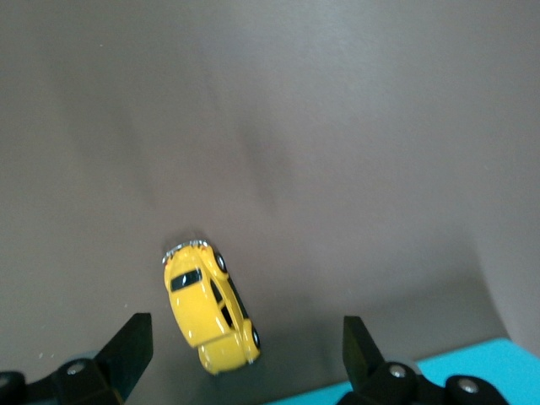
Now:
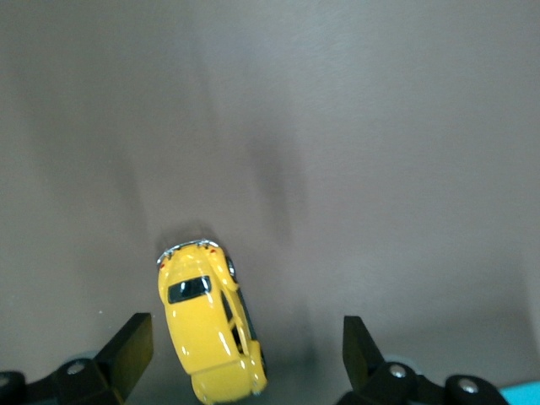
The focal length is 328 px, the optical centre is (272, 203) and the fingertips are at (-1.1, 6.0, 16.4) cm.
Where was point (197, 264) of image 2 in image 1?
[191, 260]
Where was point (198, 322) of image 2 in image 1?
[196, 306]
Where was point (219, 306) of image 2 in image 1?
[210, 291]
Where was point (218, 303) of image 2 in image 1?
[208, 289]
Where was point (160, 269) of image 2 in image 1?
[165, 267]
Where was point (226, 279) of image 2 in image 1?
[216, 270]
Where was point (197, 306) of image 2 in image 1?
[194, 293]
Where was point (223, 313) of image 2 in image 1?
[213, 296]
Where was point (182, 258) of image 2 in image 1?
[180, 257]
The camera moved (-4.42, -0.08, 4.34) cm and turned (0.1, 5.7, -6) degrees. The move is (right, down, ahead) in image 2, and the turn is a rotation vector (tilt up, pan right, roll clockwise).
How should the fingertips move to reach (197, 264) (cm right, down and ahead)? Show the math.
In image 1: (191, 260)
Lens distortion: small
Corrected for the turn = (191, 260) rotated by (-0.1, -5.7, 6) degrees = (150, 252)
Parallax in x = 150 − 197 = -47 px
Pixels from centre = 150 − 272 = -122 px
Depth = (focal length × move right − pixels from centre × move ahead) / parallax = (328 × (-4.42) − (-122) × 4.34) / (-47) = (-1449.76 − (-529.48)) / (-47) = -920.28 / (-47) = 19.6 cm
Right of the camera = (x − centre x) × depth / focal length = (197 − 272) × 19.6 / 328 = -4.5 cm
Down from the camera = (y − centre y) × depth / focal length = (264 − 203) × 19.6 / 328 = 3.6 cm
From the fingertips = (right, down, depth) − fingertips = (-4.5, 3.6, 19.6) − (-1.1, 6.0, 16.4) = (-3.4, -2.4, 3.2) cm
Would closing now pinch that exact spot? no
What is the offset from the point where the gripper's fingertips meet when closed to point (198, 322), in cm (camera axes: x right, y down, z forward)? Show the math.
In image 1: (196, 306)
Lens distortion: small
Corrected for the turn = (196, 306) rotated by (-0.1, -5.7, 6) degrees = (150, 299)
Parallax in x = 150 − 198 = -48 px
Pixels from centre = 150 − 272 = -122 px
Depth = (focal length × move right − pixels from centre × move ahead) / parallax = (328 × (-4.42) − (-122) × 4.34) / (-48) = (-1449.76 − (-529.48)) / (-48) = -920.28 / (-48) = 19.2 cm
Right of the camera = (x − centre x) × depth / focal length = (198 − 272) × 19.2 / 328 = -4.3 cm
Down from the camera = (y − centre y) × depth / focal length = (322 − 203) × 19.2 / 328 = 7.0 cm
From the fingertips = (right, down, depth) − fingertips = (-4.3, 7.0, 19.2) − (-1.1, 6.0, 16.4) = (-3.2, 1.0, 2.8) cm
Would closing now pinch that exact spot? no
